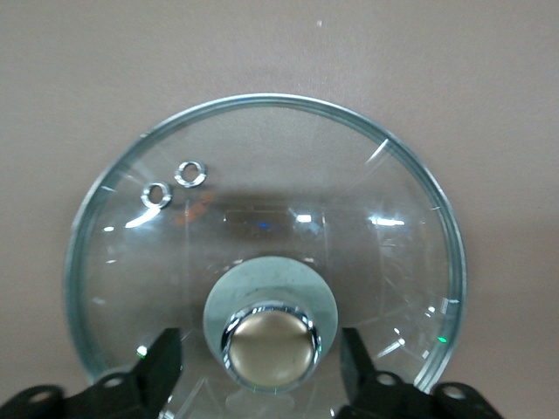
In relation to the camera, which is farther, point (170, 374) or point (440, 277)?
point (440, 277)

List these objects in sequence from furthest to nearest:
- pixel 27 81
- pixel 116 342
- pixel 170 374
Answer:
pixel 116 342, pixel 27 81, pixel 170 374

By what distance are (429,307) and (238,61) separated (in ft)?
0.616

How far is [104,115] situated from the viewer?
18.6cm

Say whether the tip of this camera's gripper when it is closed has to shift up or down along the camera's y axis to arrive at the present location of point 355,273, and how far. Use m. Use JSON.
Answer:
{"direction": "up", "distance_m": 0.025}

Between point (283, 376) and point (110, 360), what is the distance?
4.88 inches

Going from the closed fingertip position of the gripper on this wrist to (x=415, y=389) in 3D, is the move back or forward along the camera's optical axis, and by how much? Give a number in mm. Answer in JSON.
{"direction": "back", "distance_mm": 52}

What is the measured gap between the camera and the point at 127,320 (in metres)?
0.204

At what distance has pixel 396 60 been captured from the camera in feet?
0.625

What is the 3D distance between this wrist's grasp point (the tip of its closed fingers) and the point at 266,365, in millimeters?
18

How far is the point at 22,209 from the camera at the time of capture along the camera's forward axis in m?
0.191

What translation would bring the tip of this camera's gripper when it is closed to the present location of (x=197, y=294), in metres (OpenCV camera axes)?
(-0.041, -0.013, 0.040)

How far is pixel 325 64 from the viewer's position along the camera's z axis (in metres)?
0.189

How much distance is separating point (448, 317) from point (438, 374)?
38mm

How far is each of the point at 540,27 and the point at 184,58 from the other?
20.2 centimetres

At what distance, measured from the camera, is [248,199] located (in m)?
0.198

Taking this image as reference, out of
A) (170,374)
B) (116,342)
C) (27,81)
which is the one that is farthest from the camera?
(116,342)

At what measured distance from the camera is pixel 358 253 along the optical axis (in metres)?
0.206

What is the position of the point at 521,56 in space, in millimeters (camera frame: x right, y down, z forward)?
(138, -91, 194)

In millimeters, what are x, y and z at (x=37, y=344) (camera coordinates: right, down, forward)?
(-149, 80, 204)

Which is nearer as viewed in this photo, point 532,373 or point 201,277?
point 201,277

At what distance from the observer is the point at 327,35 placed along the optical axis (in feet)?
0.611

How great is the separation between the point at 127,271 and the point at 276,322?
0.105 m

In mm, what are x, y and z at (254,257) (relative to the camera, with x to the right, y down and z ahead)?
(-17, 27, 202)

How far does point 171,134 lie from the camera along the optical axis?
0.190 m

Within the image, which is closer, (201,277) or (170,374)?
(170,374)
